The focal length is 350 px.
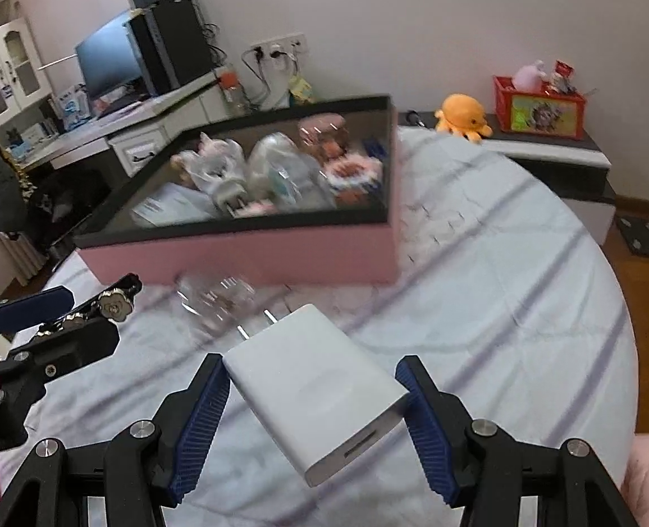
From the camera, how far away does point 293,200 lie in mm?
241

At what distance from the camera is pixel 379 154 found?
324mm

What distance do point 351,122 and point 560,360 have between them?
328 millimetres

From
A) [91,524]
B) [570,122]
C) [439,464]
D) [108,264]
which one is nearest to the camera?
[439,464]

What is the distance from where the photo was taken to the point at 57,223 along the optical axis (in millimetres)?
1427

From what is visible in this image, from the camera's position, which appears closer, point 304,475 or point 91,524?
point 304,475

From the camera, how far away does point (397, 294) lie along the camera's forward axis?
21.4 centimetres

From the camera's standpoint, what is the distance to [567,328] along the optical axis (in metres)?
0.16

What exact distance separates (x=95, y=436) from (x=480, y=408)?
23.0 centimetres

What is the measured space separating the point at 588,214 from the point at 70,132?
8.740 ft

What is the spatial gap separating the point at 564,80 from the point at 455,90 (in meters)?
0.46

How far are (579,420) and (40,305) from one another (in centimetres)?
30.5

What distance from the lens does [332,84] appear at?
131.4 cm

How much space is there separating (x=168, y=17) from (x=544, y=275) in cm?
144.5

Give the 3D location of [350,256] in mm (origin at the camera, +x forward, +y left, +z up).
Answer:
(213, -16, 4)

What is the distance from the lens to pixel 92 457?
0.06 m

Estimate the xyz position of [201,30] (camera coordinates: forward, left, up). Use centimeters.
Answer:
(116.7, 51.2, 100.6)

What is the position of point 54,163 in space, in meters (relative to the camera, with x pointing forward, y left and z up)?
(1.290, 1.342, 0.521)

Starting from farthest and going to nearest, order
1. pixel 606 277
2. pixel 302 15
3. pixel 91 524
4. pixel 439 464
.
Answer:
pixel 302 15 → pixel 606 277 → pixel 91 524 → pixel 439 464

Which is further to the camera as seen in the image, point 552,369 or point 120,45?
point 120,45

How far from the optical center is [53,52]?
1.41 m

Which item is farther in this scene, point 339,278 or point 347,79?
point 347,79

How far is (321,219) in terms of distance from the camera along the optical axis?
0.660 feet
